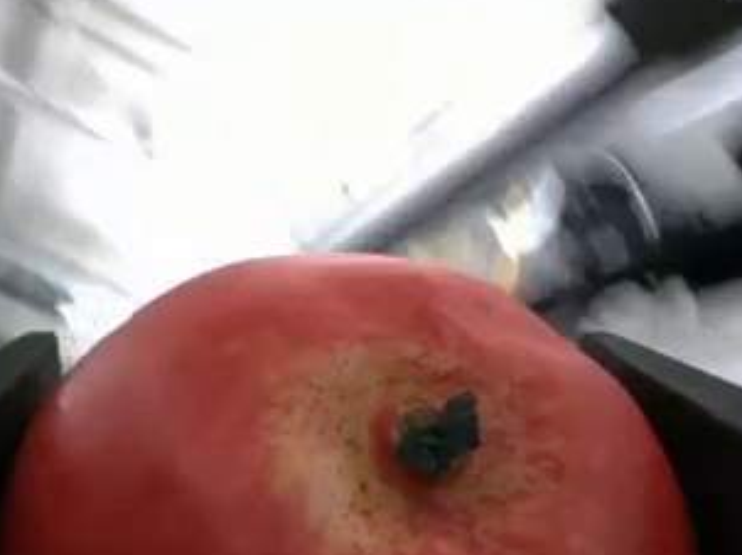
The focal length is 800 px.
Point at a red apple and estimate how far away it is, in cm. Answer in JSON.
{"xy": [340, 482], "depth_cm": 6.9}
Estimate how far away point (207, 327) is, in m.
0.080
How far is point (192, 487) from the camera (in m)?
0.069
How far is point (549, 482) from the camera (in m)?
0.071
